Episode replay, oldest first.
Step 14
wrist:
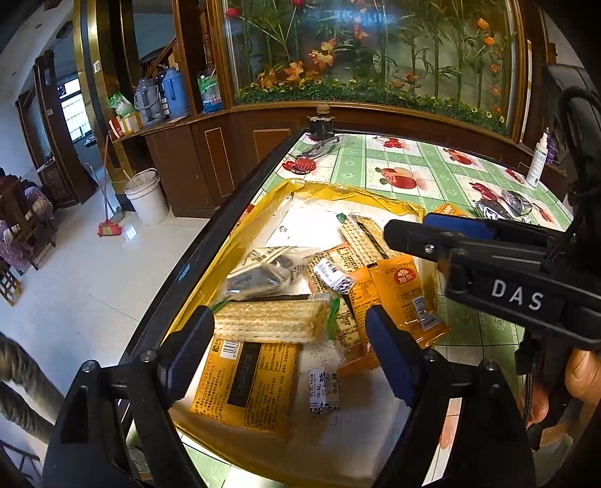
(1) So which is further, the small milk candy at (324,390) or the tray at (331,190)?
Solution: the tray
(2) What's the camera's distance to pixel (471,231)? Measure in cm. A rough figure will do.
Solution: 12 cm
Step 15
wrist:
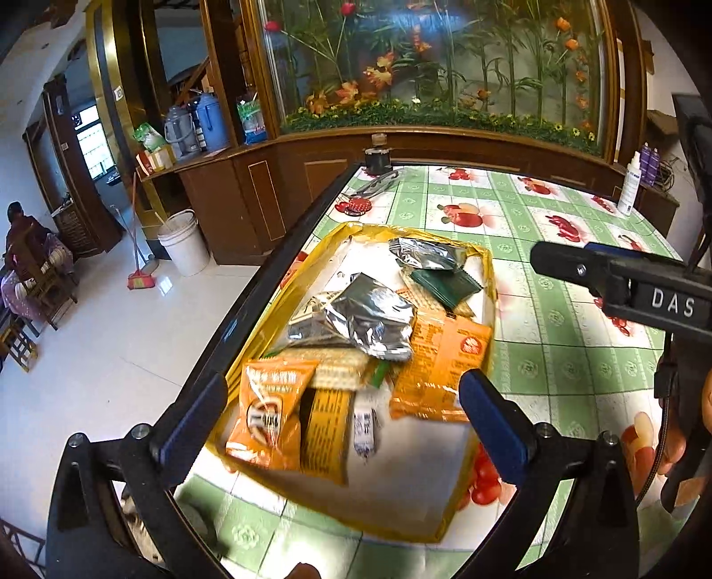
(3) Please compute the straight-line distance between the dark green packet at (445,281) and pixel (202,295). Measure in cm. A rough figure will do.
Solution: 161 cm
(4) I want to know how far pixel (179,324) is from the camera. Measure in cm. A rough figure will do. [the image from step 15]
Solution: 138 cm
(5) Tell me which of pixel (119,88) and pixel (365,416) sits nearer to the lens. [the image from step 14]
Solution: pixel (365,416)
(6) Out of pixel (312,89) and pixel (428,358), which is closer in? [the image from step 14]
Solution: pixel (428,358)
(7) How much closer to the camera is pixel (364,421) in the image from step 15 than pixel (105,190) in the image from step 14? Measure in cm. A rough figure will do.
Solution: 135 cm
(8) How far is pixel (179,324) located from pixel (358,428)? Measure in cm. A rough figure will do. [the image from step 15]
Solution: 154 cm
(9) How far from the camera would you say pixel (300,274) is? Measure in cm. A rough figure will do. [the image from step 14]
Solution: 22 cm
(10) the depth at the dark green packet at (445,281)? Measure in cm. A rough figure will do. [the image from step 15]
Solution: 25 cm
